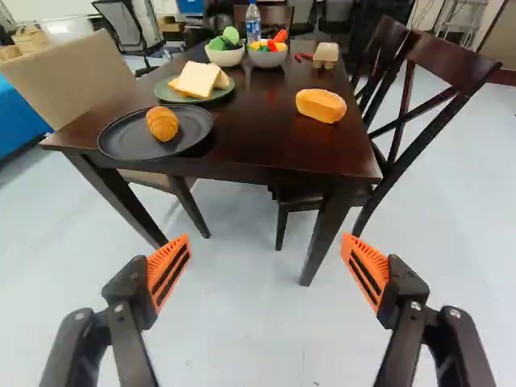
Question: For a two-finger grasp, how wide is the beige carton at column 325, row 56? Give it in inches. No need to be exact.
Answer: Close to 4 in.

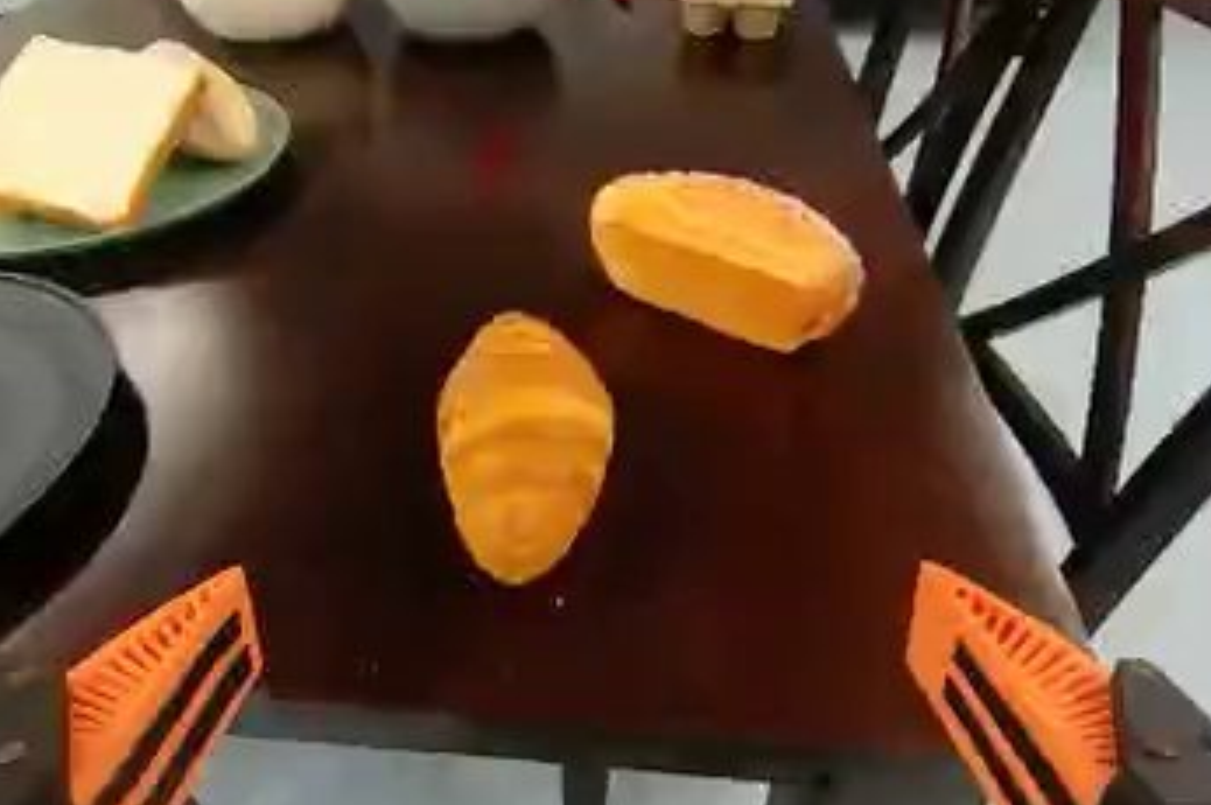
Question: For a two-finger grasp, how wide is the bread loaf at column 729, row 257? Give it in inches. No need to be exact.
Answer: Close to 3 in.

